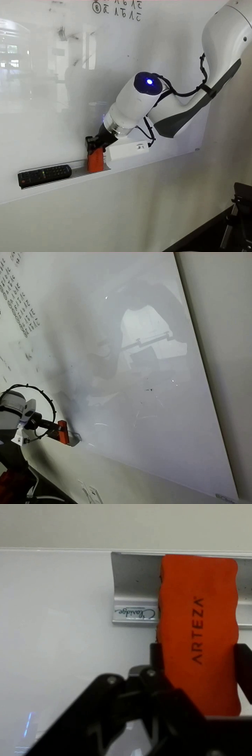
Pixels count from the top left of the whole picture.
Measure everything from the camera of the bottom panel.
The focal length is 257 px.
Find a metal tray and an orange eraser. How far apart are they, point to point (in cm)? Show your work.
Metal tray: at (134, 578), depth ≈ 21.6 cm
Orange eraser: at (199, 609), depth ≈ 16.8 cm
Difference in the image plane ≈ 5.5 cm
Depth difference = 21.6 − 16.8 = 4.8 cm
Distance = √(difference in the image plane² + depth difference²) = √(5.5² + 4.8²) = 7.3 cm
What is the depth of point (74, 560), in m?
0.267
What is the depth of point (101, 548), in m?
0.276
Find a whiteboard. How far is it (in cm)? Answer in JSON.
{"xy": [12, 644], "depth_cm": 22.2}
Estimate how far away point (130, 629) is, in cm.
23.4
